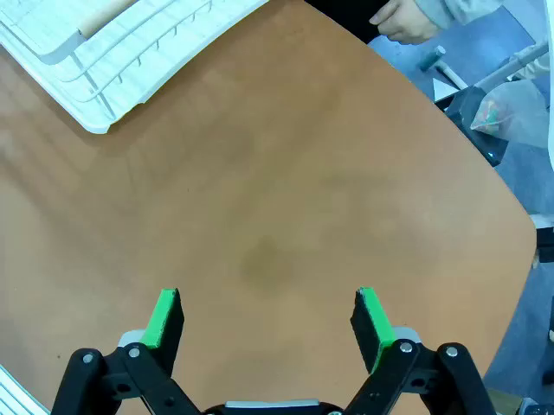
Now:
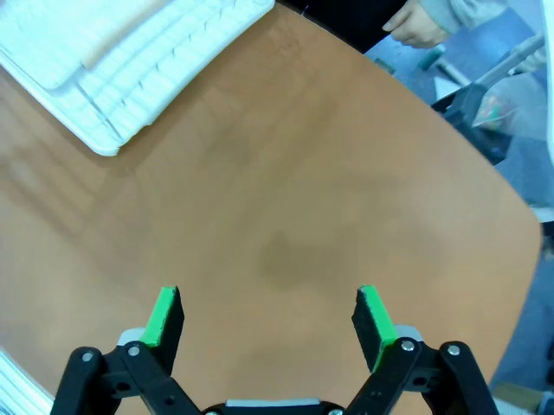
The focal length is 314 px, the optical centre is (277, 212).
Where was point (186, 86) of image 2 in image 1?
[185, 65]
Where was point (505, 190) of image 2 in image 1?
[503, 194]
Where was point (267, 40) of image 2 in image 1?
[271, 24]
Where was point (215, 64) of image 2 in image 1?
[217, 45]
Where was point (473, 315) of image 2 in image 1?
[465, 318]
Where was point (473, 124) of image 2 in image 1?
[470, 127]
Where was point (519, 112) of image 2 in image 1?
[516, 118]
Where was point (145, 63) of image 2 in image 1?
[144, 40]
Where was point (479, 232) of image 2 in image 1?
[475, 234]
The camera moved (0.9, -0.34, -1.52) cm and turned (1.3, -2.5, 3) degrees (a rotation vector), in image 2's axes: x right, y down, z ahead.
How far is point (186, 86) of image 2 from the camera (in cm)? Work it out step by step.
Match in image 1: (185, 65)
Lens distortion: too large to triangulate
Depth ≈ 33.9 cm
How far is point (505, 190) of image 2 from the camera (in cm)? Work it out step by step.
Match in image 1: (503, 194)
Lens distortion: too large to triangulate
Depth ≈ 38.8 cm
